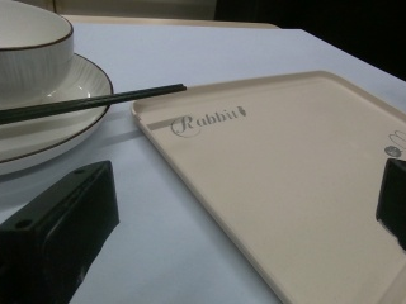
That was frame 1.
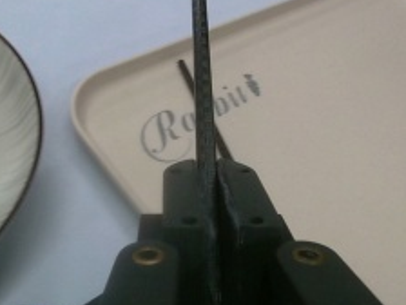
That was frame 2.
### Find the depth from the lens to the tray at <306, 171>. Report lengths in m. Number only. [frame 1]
0.257

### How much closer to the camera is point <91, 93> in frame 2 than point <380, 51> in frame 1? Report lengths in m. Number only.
0.641

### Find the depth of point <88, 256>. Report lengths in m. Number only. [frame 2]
0.174

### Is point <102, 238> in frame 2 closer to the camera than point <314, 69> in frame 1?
Yep.

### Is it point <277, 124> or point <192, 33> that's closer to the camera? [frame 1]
point <277, 124>

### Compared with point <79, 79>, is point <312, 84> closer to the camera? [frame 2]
Nope.

